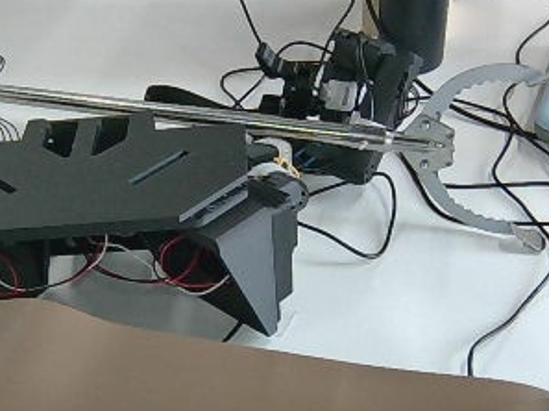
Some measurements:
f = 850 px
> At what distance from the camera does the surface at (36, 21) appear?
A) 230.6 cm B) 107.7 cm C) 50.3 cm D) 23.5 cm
B)
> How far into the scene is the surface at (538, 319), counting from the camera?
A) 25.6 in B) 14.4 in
A)
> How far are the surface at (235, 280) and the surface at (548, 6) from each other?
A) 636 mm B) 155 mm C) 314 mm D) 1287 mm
A)
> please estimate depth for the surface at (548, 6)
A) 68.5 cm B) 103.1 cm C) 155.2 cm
B)
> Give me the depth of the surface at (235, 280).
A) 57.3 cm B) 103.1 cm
A)
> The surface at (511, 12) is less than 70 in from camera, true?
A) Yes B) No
A)
